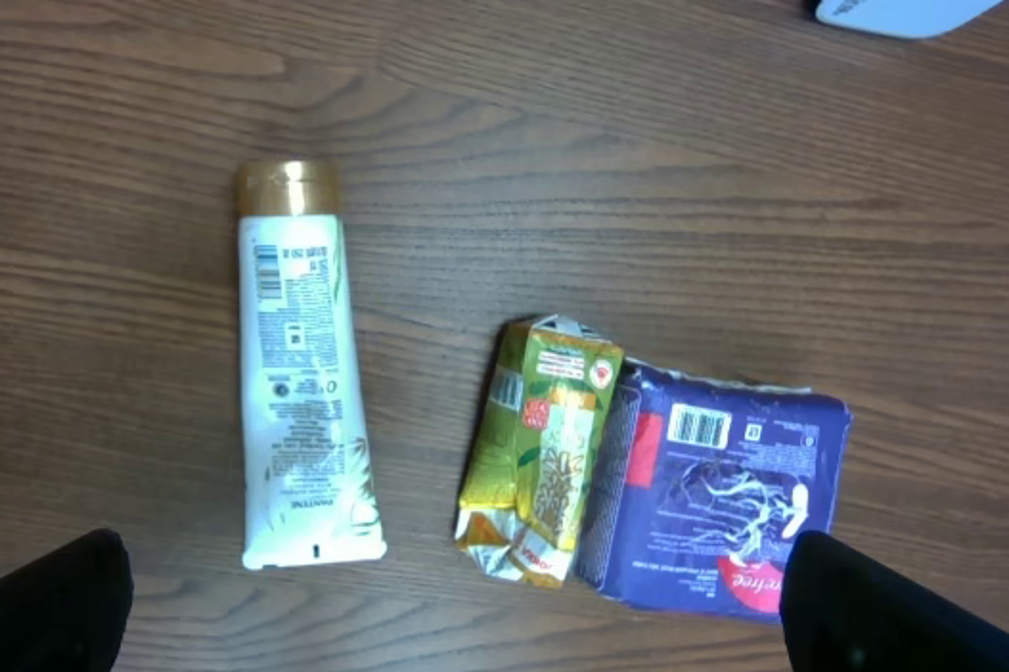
[request] The location of the purple Carefree pack @ column 720, row 450: how do I move the white tube @ column 313, row 510 there, using the camera's left/right, up/down and forward/back?
[reply] Right by 8.2 inches, up by 1.3 inches, back by 0.4 inches
[request] Is the white tube @ column 313, row 510 too wide to fit in a gripper that opens to 1 inch?
[reply] Yes
[request] Is the purple Carefree pack @ column 720, row 450 narrow enough for gripper fingers that max out at 9.1 inches?
[reply] Yes
